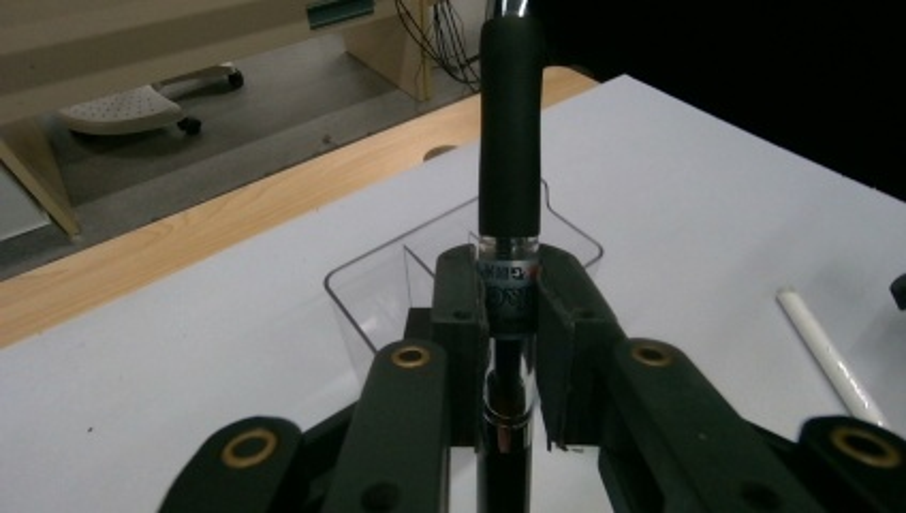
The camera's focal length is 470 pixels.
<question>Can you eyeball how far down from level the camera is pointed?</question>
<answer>around 47 deg</answer>
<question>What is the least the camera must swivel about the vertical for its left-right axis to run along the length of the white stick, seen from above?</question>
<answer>around 82 deg</answer>
